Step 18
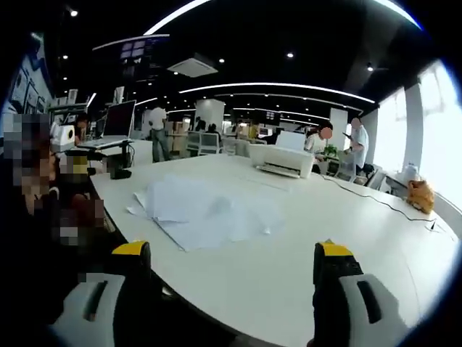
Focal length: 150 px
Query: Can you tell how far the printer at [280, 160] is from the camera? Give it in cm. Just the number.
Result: 92.6
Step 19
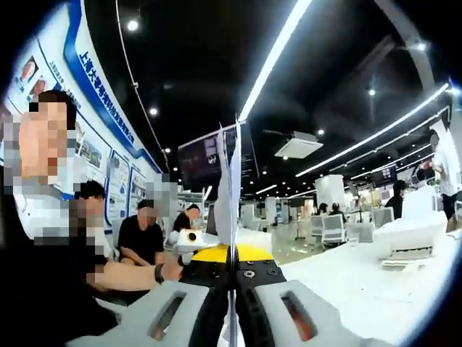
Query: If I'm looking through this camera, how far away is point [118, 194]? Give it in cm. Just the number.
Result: 186.9
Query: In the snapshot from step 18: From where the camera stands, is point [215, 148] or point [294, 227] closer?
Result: point [294, 227]
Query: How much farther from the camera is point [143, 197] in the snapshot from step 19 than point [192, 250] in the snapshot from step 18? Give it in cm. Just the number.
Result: 273.8
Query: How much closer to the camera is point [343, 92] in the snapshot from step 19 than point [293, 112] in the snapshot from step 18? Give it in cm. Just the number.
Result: 328.0
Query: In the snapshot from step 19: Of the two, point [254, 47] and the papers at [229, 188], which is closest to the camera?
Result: papers at [229, 188]
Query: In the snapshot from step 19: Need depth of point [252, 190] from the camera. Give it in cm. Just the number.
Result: 520.5
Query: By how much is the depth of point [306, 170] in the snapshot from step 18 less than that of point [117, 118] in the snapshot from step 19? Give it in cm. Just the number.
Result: 85.0
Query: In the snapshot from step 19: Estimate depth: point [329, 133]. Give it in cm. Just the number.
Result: 310.6
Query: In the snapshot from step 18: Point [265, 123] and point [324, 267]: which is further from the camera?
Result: point [265, 123]
